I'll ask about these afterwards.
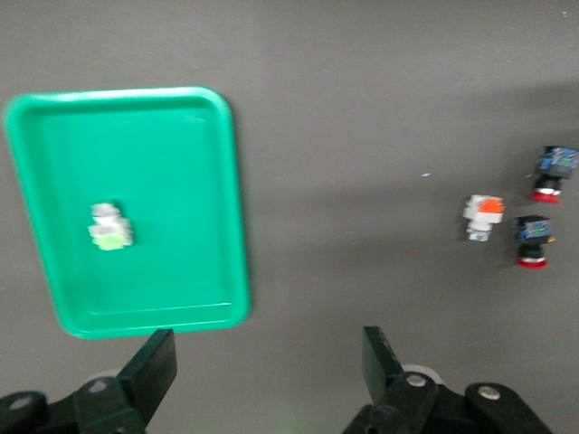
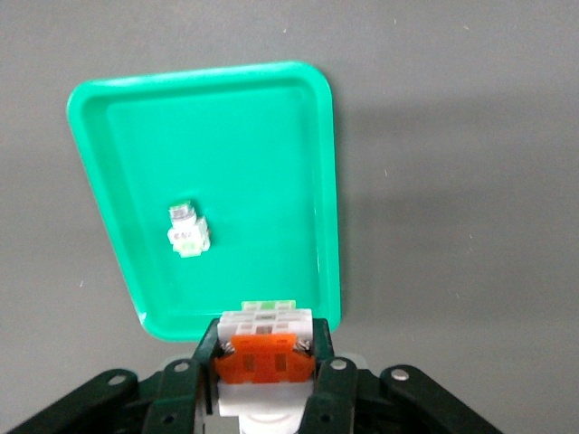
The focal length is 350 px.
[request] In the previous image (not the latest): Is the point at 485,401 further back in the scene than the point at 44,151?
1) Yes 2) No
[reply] 2
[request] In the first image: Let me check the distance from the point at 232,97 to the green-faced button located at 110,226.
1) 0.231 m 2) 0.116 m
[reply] 1
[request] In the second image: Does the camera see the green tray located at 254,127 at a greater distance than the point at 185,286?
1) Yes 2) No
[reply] 2
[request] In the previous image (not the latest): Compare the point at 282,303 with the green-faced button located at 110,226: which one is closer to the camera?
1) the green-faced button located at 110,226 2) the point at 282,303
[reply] 1
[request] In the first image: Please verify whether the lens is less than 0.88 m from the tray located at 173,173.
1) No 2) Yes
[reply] 2
